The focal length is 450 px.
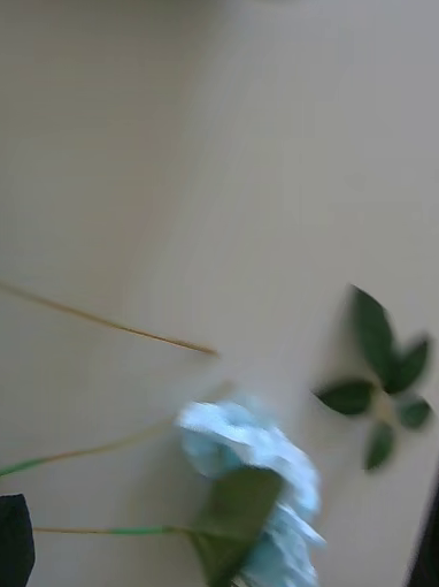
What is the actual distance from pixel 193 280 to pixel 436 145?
203 millimetres

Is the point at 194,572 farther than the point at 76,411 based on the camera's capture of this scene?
Yes

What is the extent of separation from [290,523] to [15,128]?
0.284m

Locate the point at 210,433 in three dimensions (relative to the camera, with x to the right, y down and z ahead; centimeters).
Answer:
(-0.6, 9.3, 30.3)

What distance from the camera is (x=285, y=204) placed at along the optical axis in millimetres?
310

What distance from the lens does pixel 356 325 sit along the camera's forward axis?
353mm

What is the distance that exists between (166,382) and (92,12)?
240 mm

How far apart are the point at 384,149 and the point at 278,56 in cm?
9.9

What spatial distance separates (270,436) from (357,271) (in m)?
0.138

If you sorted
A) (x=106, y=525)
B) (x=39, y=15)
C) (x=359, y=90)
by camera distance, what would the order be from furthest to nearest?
(x=106, y=525), (x=359, y=90), (x=39, y=15)

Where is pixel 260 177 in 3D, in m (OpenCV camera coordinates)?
(0.027, -0.078, 0.301)

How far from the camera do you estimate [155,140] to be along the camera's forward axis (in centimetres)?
27.9

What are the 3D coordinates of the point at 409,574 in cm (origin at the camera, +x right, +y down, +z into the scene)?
(19.8, 29.3, 46.4)

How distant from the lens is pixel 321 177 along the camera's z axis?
310mm

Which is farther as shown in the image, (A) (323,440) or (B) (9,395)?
(A) (323,440)

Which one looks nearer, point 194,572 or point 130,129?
point 130,129

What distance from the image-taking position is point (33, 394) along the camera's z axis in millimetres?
312

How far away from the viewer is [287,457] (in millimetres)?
288

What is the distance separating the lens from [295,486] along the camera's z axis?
270 millimetres

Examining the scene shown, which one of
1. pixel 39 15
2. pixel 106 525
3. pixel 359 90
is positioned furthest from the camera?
pixel 106 525

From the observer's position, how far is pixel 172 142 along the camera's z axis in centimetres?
28.2

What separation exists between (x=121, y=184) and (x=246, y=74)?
105 mm

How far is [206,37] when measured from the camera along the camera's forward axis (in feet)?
0.877
